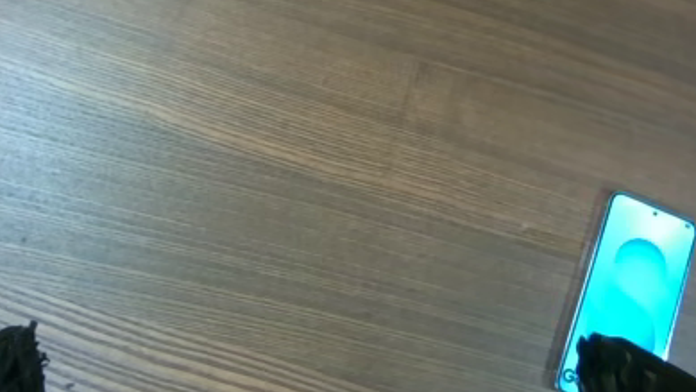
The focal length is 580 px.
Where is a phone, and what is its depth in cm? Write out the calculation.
Pixel: (646, 238)
Edge pixels: (582, 290), (675, 316)
Apparent size = sqrt((675 - 582)^2 + (316 - 290)^2) = 97 px
Physical size: about 7.0 cm
Depth = focal length * physical size / apparent size = 580 * 7.0 / 97 = 41.9 cm
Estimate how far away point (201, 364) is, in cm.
36.3
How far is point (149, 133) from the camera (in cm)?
38.0
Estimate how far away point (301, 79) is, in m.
0.400
